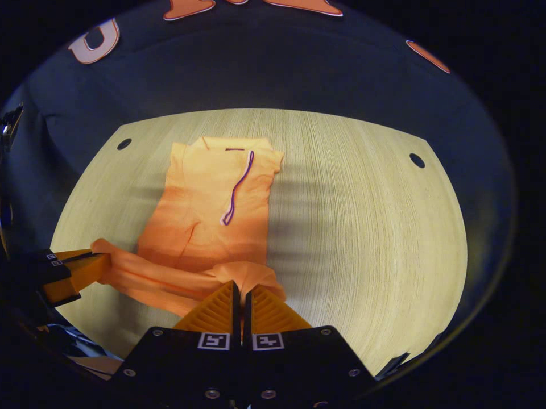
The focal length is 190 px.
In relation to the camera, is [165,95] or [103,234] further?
[165,95]

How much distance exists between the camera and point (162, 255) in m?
0.217

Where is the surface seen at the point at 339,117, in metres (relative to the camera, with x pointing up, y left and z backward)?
(0.280, -0.205, -0.450)

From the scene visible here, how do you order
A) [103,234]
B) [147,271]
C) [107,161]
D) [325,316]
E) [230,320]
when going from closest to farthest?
1. [230,320]
2. [147,271]
3. [325,316]
4. [103,234]
5. [107,161]

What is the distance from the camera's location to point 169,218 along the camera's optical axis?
0.818ft

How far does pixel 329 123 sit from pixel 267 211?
341 millimetres

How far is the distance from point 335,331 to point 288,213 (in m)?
0.225

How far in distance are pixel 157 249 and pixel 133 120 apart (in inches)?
22.44

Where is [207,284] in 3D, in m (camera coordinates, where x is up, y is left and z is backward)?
(-0.081, 0.055, -0.139)

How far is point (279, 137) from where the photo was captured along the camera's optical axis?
1.275ft

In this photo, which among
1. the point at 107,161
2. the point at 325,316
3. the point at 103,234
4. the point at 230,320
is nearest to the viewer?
the point at 230,320

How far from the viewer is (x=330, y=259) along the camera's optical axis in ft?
0.795

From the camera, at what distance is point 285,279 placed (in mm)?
228

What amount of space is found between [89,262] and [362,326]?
36.2 cm

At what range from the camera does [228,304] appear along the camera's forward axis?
10.4 cm

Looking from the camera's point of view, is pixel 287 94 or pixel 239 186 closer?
pixel 239 186

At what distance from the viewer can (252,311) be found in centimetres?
9.5

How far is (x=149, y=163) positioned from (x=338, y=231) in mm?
423

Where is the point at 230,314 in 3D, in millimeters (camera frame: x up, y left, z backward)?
(-77, 23, -91)

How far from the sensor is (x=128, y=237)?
0.242m

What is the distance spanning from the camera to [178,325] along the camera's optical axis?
0.230ft

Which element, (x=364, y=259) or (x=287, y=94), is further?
(x=287, y=94)

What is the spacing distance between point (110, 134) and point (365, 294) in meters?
0.885
